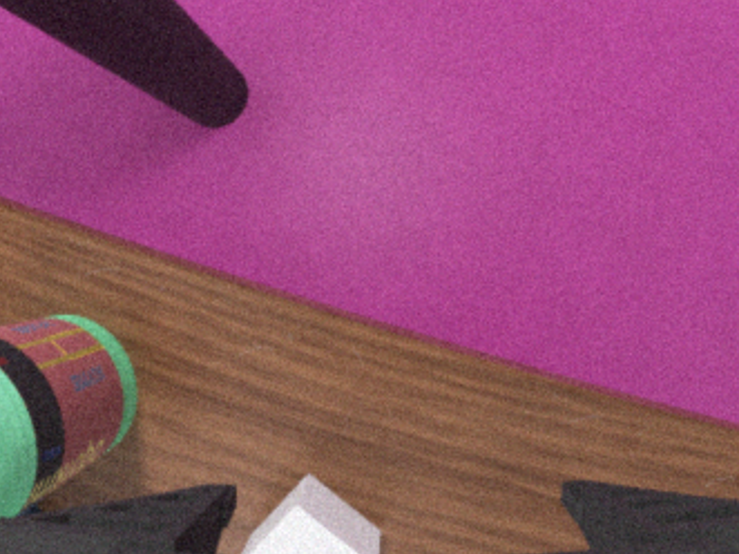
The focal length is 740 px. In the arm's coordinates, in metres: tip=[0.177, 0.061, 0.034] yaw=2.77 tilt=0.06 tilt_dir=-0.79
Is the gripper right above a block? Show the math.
Block: at (313, 528)
Going straight down, the gripper lands at: (399, 400)
Error right in the image ~ -0.028 m
Error up in the image ~ -0.038 m
Image right, in the arm's axes = (cos(yaw), sin(yaw)) = (cos(2.77), sin(2.77)) = (-0.932, 0.363)
Image up, in the arm's axes = (-sin(yaw), cos(yaw)) = (-0.363, -0.932)
Move = error right * image right + error up * image up = -0.028 * (-0.932, 0.363) + (-0.038) * (-0.363, -0.932) = (0.040, 0.025) m
Target = tip + move = (0.177, 0.061) + (0.040, 0.025) = (0.217, 0.086) m
Distance to move = sqrt(0.040**2 + 0.025**2) = 0.047 m
Lined up (within 0.02 m)? 0.047 >= 0.02, so no
